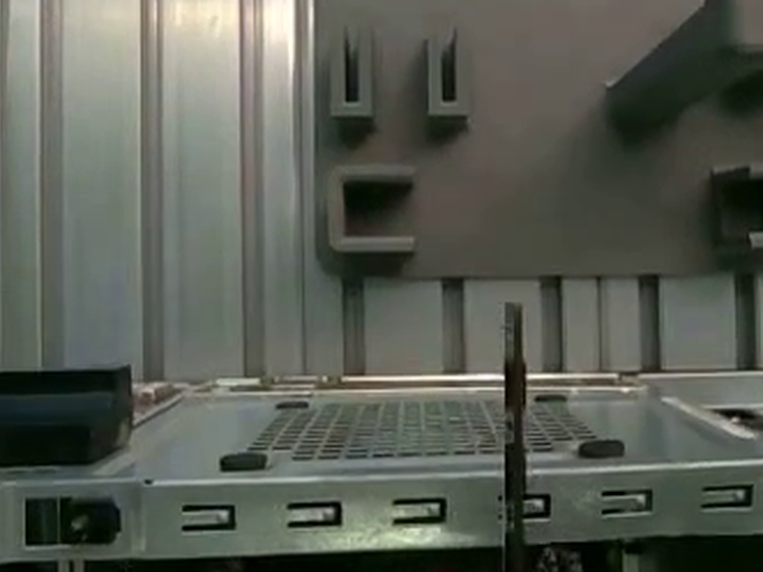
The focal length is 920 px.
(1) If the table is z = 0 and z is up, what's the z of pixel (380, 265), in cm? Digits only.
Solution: 0.0
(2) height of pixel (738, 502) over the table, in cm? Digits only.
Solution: 16.8
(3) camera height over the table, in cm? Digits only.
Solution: 36.3
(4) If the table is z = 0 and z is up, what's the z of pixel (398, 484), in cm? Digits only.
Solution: 16.9
